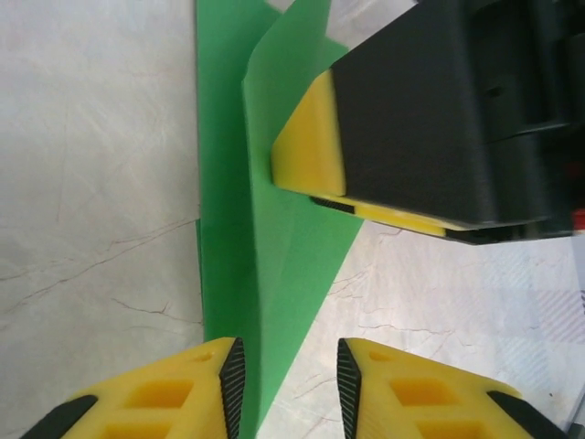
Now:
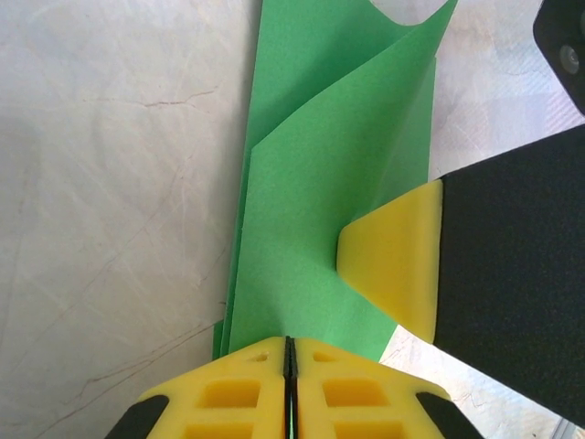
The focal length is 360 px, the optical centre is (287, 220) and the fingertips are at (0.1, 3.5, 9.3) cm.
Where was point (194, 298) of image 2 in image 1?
[178, 199]
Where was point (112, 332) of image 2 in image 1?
[125, 212]
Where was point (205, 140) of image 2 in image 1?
[173, 95]
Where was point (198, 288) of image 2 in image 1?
[180, 193]
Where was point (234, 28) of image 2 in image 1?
[185, 31]
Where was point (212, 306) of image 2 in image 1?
[192, 206]
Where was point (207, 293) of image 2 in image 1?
[187, 195]
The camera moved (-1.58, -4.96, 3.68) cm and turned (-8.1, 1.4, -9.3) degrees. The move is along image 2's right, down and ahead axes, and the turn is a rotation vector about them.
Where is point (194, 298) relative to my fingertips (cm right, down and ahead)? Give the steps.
In image 1: (178, 199)
Lens distortion: small
With the camera's turn undone = (178, 199) rotated by (8.1, -1.4, 9.3) degrees = (175, 128)
Parallax in y = 128 − 298 = -170 px
Pixels from centre = 128 − 220 = -92 px
Depth = (focal length × move down − pixels from centre × move ahead) / parallax = (360 × (-4.96) − (-92) × 3.68) / (-170) = (-1785.6 − (-338.56)) / (-170) = -1447.04 / (-170) = 8.5 cm
Right of the camera = (x − centre x) × depth / focal length = (194 − 287) × 8.5 / 360 = -2.2 cm
Down from the camera = (y − centre y) × depth / focal length = (298 − 220) × 8.5 / 360 = 1.8 cm
Offset = (right, down, depth) − fingertips = (-2.2, 1.8, 8.5) − (0.1, 3.5, 9.3) = (-2.3, -1.7, -0.8) cm
Between the fingers? no
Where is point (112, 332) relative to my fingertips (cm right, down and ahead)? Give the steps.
In image 1: (125, 212)
Lens distortion: small
With the camera's turn undone = (125, 212) rotated by (8.1, -1.4, 9.3) degrees = (119, 133)
Parallax in y = 133 − 332 = -199 px
Pixels from centre = 133 − 220 = -87 px
Depth = (focal length × move down − pixels from centre × move ahead) / parallax = (360 × (-4.96) − (-87) × 3.68) / (-199) = (-1785.6 − (-320.16)) / (-199) = -1465.44 / (-199) = 7.4 cm
Right of the camera = (x − centre x) × depth / focal length = (112 − 287) × 7.4 / 360 = -3.6 cm
Down from the camera = (y − centre y) × depth / focal length = (332 − 220) × 7.4 / 360 = 2.3 cm
Offset = (right, down, depth) − fingertips = (-3.6, 2.3, 7.4) − (0.1, 3.5, 9.3) = (-3.7, -1.2, -1.9) cm
Between the fingers? no
